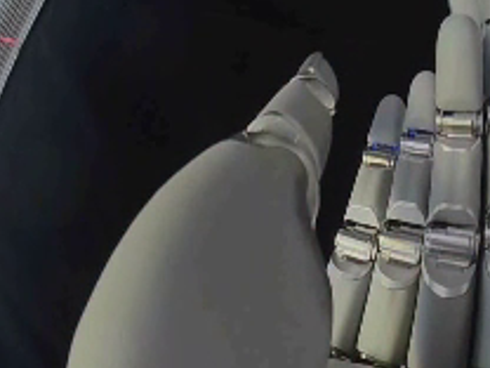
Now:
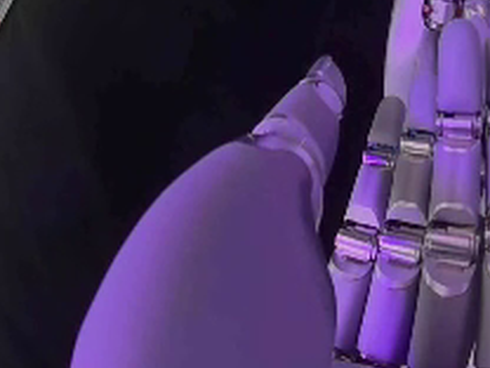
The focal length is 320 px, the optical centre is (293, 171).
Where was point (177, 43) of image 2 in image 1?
[200, 63]
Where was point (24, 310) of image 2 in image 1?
[51, 329]
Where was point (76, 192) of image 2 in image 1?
[102, 213]
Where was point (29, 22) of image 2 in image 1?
[49, 44]
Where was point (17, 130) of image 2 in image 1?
[41, 152]
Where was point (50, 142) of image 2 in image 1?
[75, 163]
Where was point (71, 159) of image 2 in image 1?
[97, 180]
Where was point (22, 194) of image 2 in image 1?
[47, 215]
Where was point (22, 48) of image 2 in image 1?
[43, 70]
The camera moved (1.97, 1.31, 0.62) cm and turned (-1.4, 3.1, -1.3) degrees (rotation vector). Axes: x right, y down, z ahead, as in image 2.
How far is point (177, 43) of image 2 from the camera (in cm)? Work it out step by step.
In image 1: (200, 63)
Lens distortion: too large to triangulate
Depth by eye: about 74.3 cm
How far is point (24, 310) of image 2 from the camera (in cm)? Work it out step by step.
In image 1: (51, 329)
Lens distortion: too large to triangulate
Depth by eye: about 64.8 cm
